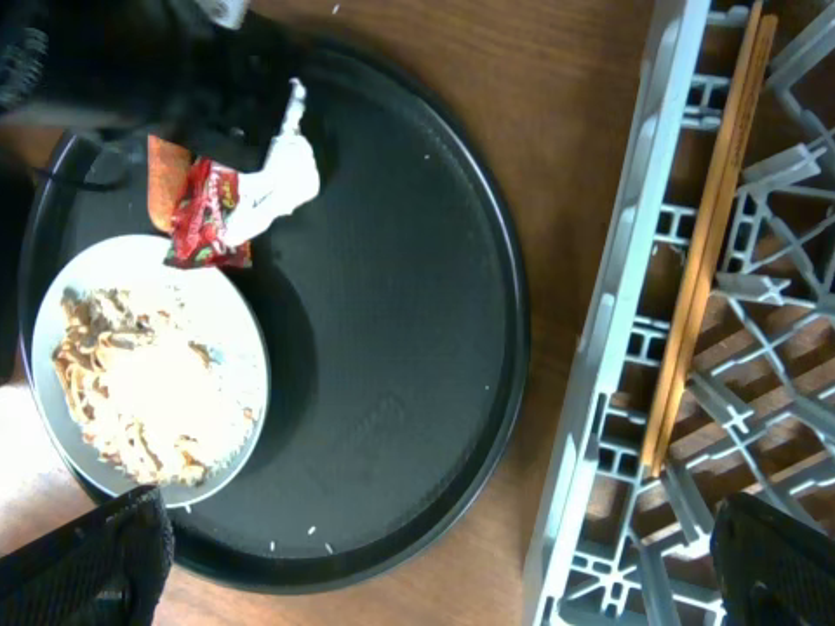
Q1. Please say whether the chopsticks seen at (700, 261) lies to the right of the robot's hand. Return a boolean.
A1. True

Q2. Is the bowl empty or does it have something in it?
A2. It has food in it.

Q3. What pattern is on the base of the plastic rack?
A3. open lattice grid

Q4. What forward advance puts the fingertips level with the chopsticks seen at (700, 261)? In meters, please. Reply in plain English.
A4. Approx. 0.208 metres.

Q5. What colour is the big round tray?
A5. black

